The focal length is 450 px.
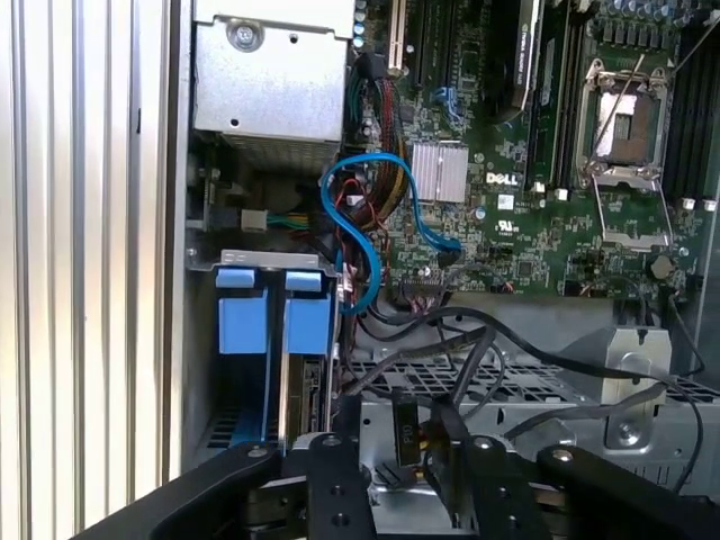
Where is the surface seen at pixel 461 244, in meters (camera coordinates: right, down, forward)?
(0.082, -0.025, 0.357)

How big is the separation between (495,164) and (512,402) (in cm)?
18.2

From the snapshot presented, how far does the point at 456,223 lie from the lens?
0.354m

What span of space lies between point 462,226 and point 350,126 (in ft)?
0.388

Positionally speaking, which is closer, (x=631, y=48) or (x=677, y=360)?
(x=631, y=48)

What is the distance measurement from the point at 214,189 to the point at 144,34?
0.197 metres

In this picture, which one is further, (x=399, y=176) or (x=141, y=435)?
(x=141, y=435)

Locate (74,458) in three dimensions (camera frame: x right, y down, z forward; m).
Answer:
(-0.224, 0.144, 0.347)

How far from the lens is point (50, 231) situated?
1.079 feet

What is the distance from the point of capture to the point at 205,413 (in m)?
0.264

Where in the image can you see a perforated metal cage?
(533,389)

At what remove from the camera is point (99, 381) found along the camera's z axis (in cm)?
34.5

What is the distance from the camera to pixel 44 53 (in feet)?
1.039

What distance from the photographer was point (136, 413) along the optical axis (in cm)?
35.2

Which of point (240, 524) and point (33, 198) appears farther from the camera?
point (33, 198)

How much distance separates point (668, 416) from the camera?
311 millimetres

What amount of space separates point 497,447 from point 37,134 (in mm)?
372

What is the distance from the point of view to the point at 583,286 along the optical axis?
1.234 feet

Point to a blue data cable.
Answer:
(362, 242)
